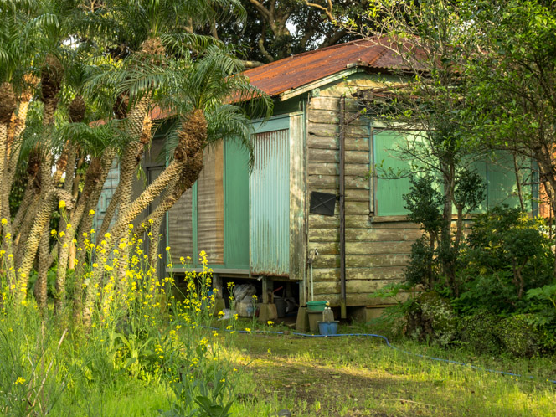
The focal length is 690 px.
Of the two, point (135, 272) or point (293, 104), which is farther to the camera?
point (293, 104)

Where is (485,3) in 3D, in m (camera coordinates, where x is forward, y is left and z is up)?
(8.12, -2.44, 2.41)

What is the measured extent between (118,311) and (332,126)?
23.2 feet

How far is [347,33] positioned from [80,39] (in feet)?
54.7

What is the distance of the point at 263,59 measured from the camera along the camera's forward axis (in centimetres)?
2647

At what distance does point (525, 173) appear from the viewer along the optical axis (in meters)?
12.6

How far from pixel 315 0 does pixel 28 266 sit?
1867 centimetres

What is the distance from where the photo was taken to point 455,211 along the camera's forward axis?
12.4 metres

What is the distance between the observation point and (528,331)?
803 cm

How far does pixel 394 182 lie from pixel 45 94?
600 centimetres

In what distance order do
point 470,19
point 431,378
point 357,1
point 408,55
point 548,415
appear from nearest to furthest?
point 548,415, point 431,378, point 470,19, point 408,55, point 357,1

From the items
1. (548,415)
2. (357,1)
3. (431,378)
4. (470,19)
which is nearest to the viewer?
(548,415)

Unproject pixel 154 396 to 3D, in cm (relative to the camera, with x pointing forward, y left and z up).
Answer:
(528, 94, -143)

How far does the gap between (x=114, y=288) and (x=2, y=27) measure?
4063mm

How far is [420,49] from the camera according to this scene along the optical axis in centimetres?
1211

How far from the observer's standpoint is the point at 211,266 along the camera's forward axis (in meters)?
13.8

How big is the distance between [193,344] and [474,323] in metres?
4.66

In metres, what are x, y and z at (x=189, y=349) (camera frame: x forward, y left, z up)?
(4.90, 0.62, -0.99)

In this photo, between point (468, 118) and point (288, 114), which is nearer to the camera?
point (468, 118)

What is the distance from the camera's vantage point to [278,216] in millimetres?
11902

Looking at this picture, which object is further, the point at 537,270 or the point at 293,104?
the point at 293,104

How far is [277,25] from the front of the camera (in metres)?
25.0

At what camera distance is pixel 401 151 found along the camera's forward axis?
11916mm
